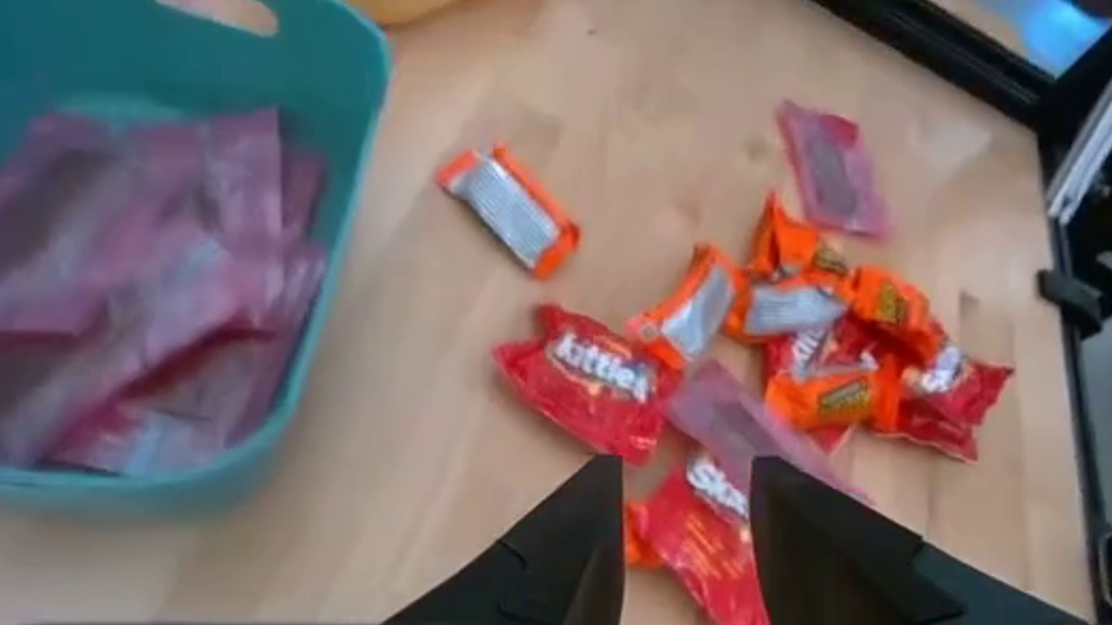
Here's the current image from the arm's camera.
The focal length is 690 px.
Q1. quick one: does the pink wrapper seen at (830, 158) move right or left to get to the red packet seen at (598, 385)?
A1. Left

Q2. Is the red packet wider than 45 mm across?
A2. Yes

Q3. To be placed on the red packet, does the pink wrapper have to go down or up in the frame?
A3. Down

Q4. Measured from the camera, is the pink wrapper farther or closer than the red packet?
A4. Farther

